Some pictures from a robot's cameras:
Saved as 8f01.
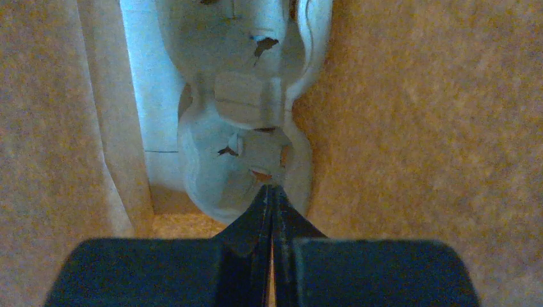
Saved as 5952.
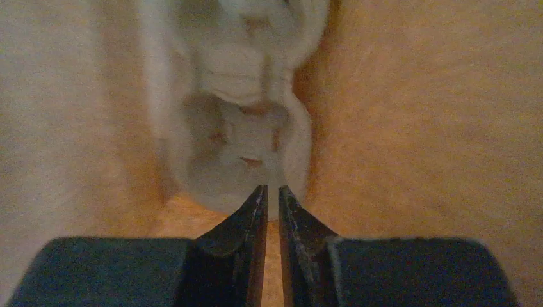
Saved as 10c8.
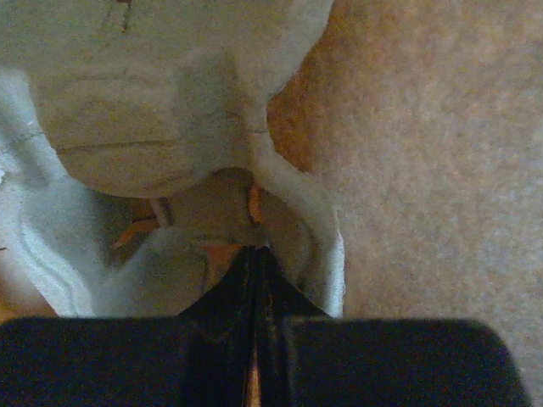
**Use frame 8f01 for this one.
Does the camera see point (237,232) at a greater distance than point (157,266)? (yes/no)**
yes

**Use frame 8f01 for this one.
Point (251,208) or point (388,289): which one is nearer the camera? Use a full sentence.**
Of point (388,289) and point (251,208), the one nearer the lens is point (388,289).

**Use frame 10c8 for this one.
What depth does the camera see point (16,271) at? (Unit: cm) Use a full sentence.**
Seen from the camera, point (16,271) lies at a depth of 17.7 centimeters.

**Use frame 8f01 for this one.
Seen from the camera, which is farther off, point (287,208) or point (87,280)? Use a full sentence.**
Comparing point (87,280) and point (287,208), the more distant object is point (287,208).

